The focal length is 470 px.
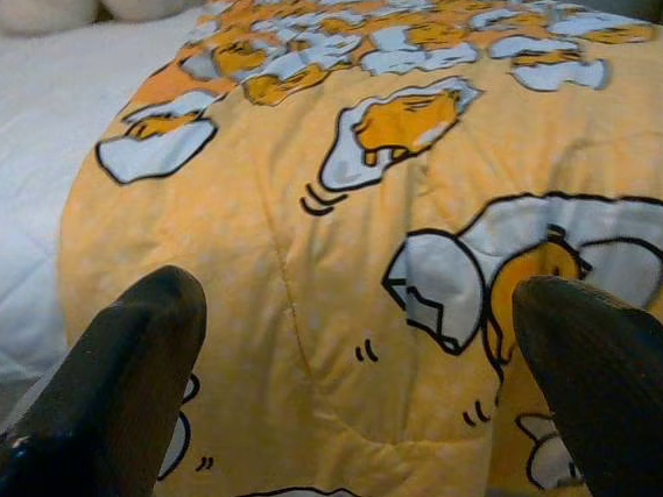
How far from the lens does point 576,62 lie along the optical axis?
60.9cm

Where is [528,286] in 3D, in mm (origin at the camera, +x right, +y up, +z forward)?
(41, -8, 99)

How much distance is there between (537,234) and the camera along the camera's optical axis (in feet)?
1.334

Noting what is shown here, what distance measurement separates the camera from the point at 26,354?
1.354 feet

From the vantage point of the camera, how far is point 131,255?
414 mm

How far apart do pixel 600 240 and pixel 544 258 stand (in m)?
0.054

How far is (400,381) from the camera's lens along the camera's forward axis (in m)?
0.400

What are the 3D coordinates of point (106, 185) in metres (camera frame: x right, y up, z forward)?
(-0.226, 0.063, 0.470)

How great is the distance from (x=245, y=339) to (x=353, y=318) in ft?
0.312

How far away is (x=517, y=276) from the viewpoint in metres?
0.404

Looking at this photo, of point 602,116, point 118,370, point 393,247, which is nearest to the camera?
point 118,370

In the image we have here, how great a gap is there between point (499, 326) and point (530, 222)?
93mm

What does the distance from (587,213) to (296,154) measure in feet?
0.869

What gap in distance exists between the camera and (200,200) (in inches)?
16.83

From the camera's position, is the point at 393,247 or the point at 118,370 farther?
the point at 393,247

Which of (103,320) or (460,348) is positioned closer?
(103,320)

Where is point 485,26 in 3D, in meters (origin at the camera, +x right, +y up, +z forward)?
(0.267, 0.386, 0.821)

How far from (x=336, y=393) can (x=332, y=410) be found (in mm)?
19

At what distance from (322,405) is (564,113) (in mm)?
381

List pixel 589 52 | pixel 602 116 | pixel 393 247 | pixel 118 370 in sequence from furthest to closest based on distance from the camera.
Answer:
pixel 589 52 > pixel 602 116 > pixel 393 247 > pixel 118 370

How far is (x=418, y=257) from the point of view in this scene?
39.7 centimetres

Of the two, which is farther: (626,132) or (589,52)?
(589,52)

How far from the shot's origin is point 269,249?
399 mm
